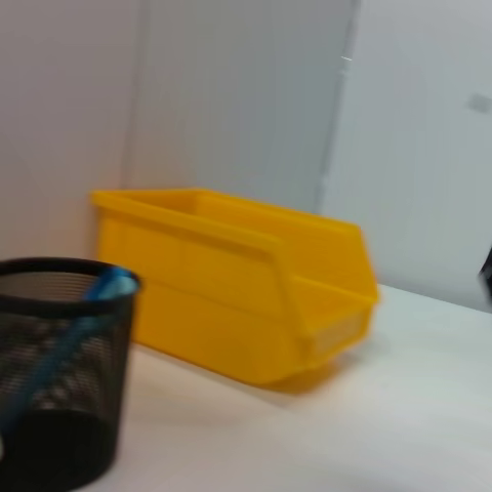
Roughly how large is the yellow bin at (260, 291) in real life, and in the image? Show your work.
Physical size ~ 23.5 cm
Edge pixels: (100, 256), (370, 319)
Size in the image = sqrt((370 - 100)**2 + (319 - 256)**2) = 277 px
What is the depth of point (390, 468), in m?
0.394
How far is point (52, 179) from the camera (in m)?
0.479
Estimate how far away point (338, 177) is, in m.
0.891
